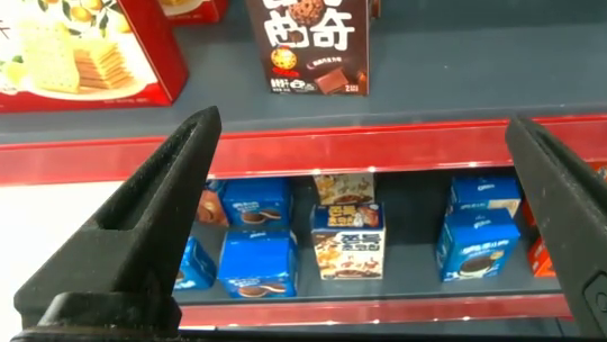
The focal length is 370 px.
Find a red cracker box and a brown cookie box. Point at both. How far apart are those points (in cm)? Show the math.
Red cracker box: pixel (65, 33), depth ≈ 26.8 cm
Brown cookie box: pixel (306, 15), depth ≈ 25.9 cm
Gap across the image ≈ 17.8 cm
Depth gap = 26.8 - 25.9 = 0.9 cm
Total distance = √(gap across the image² + depth gap²) = √(17.8² + 0.9²) = 17.8 cm
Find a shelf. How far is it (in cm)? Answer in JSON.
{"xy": [481, 50], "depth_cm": 34.8}
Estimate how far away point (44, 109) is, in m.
0.313
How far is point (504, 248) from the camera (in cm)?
51.9
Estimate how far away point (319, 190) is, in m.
0.631
